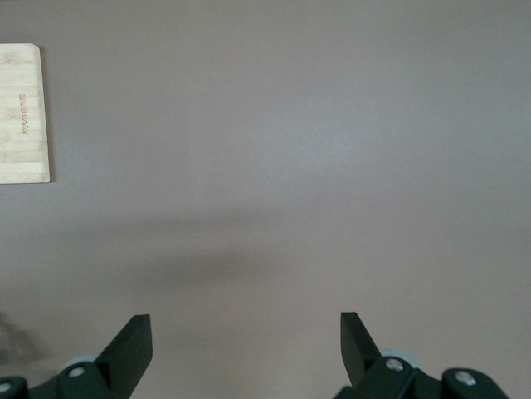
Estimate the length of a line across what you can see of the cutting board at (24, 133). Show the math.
Physical size ≈ 23.7 cm
Edge pixels: (24, 44), (24, 182)
Size in the image = 182 − 44 = 138 px
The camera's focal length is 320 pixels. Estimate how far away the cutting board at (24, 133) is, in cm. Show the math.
Distance = focal length × physical size / size in the image = 320 × 23.7 / 138 = 55.0 cm
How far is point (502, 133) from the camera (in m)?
0.572
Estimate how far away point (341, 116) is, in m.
0.570
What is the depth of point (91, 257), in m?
0.587
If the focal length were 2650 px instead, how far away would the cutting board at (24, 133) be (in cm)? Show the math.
Distance = focal length × physical size / size in the image = 2650 × 23.7 / 138 = 455.1 cm
